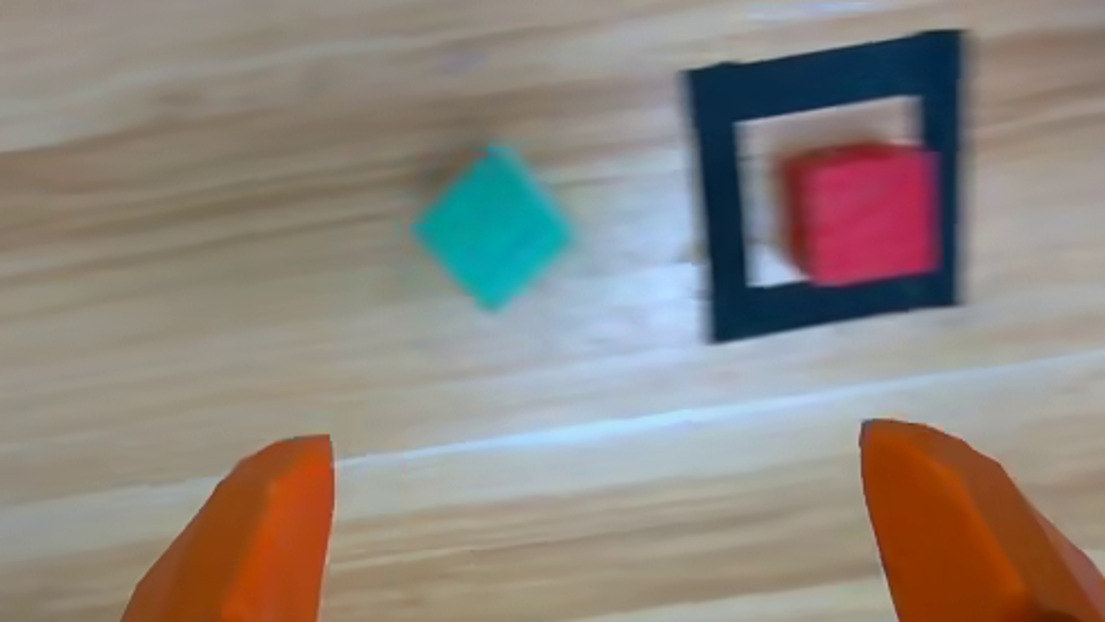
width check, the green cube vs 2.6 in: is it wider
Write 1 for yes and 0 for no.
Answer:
0
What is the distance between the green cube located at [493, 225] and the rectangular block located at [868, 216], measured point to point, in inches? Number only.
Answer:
4.9
